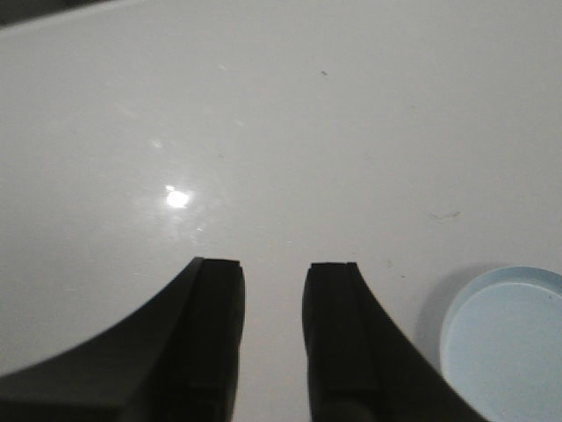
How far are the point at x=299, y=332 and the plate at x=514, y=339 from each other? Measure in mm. About 207 millimeters.
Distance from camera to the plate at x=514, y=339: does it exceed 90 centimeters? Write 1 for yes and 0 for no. 0
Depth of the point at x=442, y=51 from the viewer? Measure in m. 0.558 meters or so.
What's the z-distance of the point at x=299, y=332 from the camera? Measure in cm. Approximately 42.3 centimeters.
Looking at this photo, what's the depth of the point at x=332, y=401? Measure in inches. The depth is 2.8 inches.
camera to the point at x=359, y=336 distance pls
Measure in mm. 85 millimeters from the camera.
